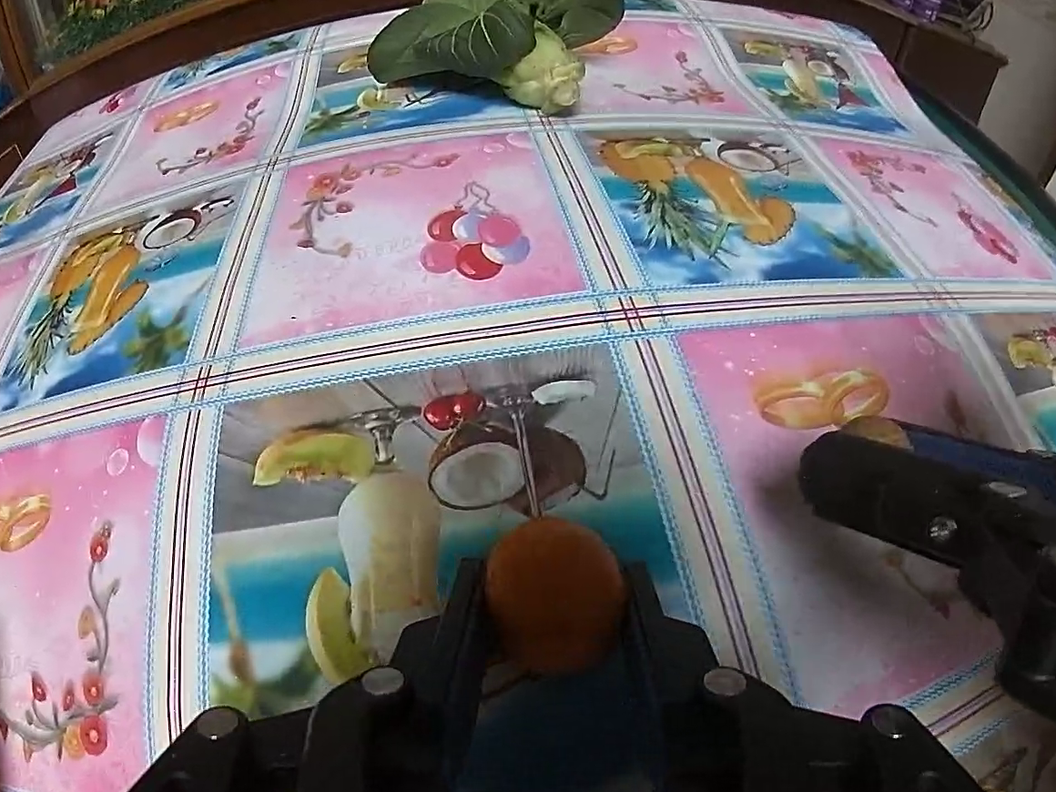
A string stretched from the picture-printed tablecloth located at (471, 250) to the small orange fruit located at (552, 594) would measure 5.5 inches.
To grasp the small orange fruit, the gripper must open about 1.0 inches.
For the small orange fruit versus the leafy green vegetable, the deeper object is the leafy green vegetable.
